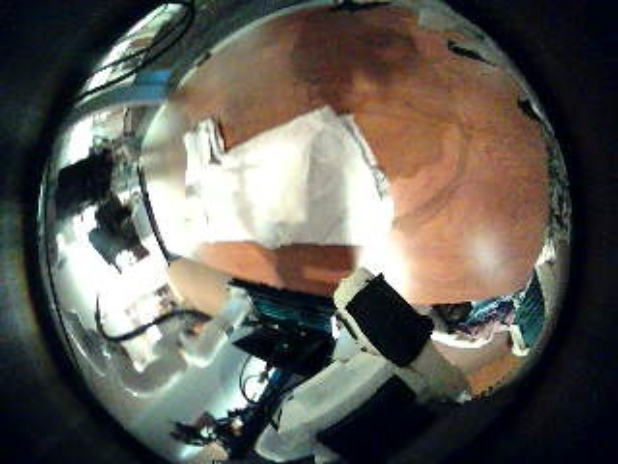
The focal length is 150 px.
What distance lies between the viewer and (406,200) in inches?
6.88

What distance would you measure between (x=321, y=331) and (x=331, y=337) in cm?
4.6

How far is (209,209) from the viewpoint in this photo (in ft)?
0.912

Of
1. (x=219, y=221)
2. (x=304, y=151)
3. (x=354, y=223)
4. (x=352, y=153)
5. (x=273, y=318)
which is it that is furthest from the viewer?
(x=273, y=318)

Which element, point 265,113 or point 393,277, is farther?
point 393,277

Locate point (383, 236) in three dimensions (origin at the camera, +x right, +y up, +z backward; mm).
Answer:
(121, -13, -205)

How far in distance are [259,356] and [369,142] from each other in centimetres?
67.2

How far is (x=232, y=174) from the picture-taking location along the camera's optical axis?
230 millimetres

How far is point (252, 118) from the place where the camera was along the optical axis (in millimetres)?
205

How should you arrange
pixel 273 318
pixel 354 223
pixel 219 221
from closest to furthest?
pixel 354 223 < pixel 219 221 < pixel 273 318

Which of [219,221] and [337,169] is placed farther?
[219,221]

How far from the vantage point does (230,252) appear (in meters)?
0.371

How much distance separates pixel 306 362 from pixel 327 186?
22.09 inches

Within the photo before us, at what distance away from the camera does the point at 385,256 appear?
0.217 metres

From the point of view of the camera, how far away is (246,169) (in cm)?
21.7

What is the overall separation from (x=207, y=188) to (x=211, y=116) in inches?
6.31

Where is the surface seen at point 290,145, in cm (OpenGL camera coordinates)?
(-1.7, 10.8, -17.5)

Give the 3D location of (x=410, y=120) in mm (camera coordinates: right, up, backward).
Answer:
(137, 138, -132)

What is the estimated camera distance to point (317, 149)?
16.7 cm

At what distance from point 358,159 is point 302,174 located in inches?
3.00

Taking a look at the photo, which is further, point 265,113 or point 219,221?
point 219,221

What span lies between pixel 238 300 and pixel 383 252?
0.561m

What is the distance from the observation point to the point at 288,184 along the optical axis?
203 millimetres
